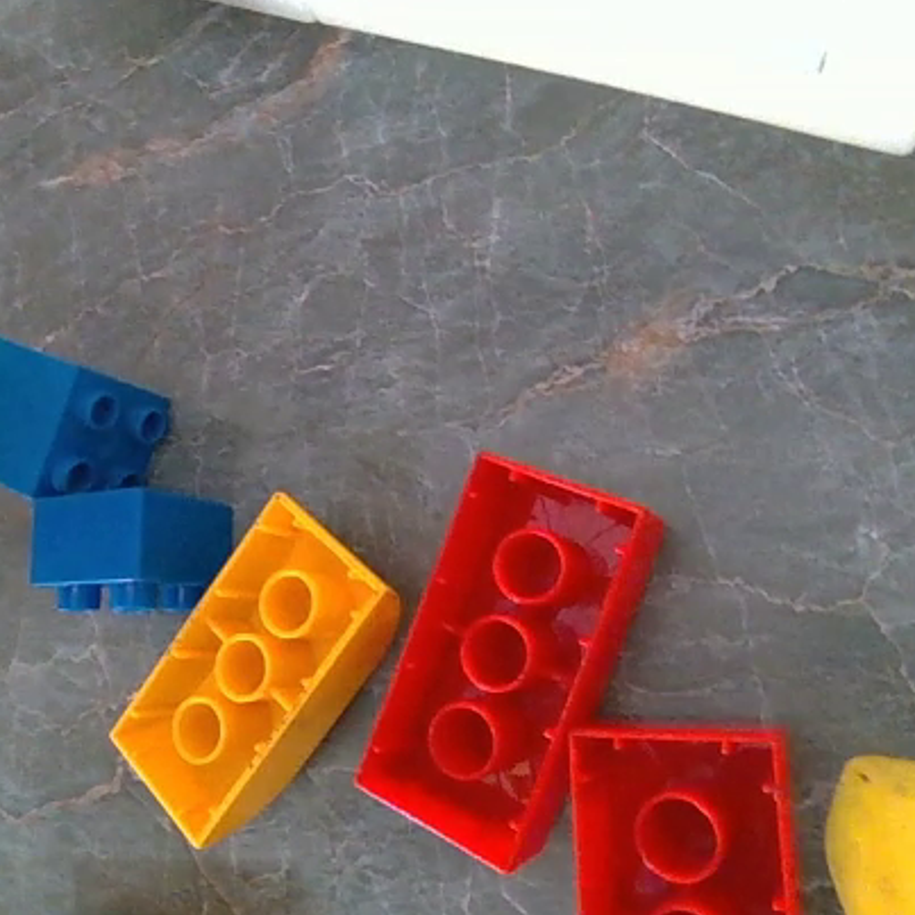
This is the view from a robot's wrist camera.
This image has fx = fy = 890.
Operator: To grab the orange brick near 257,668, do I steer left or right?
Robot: Left.
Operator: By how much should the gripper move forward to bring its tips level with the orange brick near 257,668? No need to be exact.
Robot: 7 cm.
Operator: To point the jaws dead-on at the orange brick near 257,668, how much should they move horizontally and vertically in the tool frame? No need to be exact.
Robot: Left by 3 cm / down by 4 cm.
